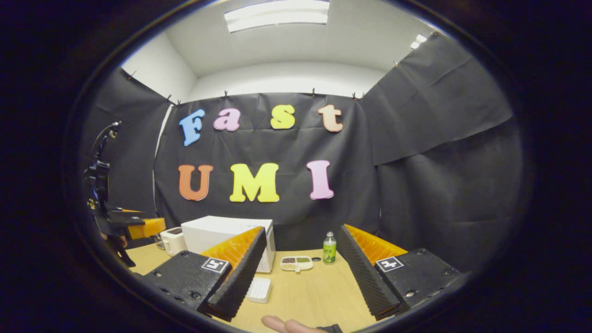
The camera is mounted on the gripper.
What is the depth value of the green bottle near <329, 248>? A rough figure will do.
60 centimeters.
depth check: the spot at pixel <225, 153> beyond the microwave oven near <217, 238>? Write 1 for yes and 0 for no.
1
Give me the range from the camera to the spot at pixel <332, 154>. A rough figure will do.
105 centimeters.
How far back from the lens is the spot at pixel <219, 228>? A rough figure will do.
56 centimeters.
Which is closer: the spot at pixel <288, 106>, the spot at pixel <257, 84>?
The spot at pixel <288, 106>.
